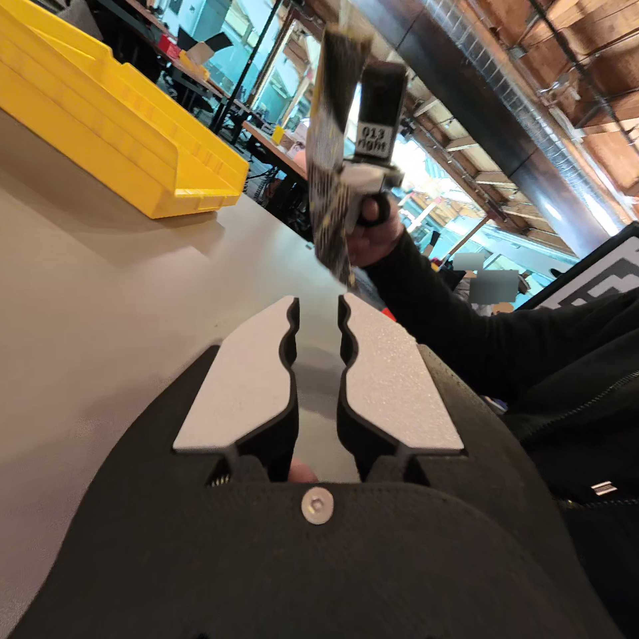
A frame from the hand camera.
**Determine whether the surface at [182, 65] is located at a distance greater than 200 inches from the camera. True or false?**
false

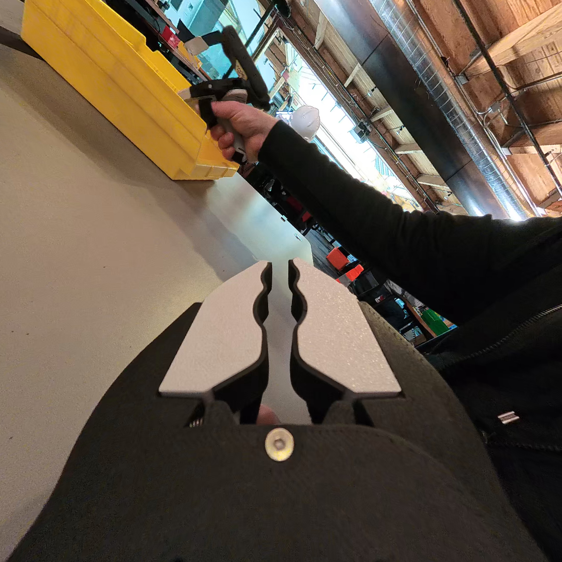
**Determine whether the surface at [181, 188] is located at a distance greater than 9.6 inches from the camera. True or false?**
true

